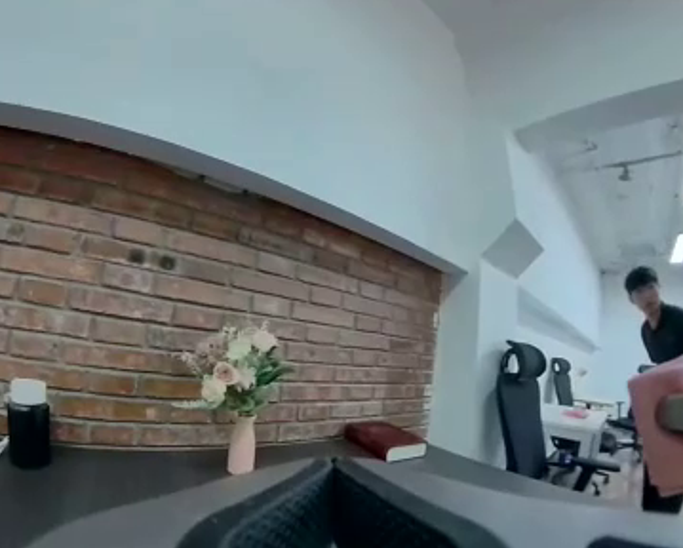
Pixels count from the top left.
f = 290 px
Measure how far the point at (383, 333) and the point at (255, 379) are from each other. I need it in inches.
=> ~23.5 inches
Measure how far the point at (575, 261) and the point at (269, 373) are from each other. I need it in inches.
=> ~140.3 inches
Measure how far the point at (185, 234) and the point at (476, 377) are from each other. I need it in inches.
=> ~43.6 inches
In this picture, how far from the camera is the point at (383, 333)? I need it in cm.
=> The point at (383, 333) sits about 101.0 centimeters away.
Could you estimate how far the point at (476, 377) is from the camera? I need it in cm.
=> It's 102.1 centimeters away.
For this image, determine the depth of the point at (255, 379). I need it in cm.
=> The point at (255, 379) sits about 50.5 centimeters away.
